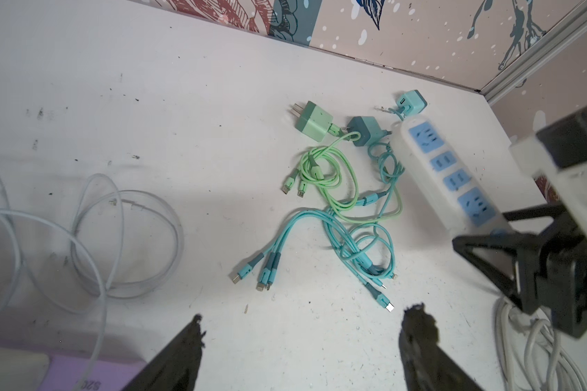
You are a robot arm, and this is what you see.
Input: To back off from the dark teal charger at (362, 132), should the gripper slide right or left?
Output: left
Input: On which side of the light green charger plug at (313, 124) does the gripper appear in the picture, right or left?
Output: left
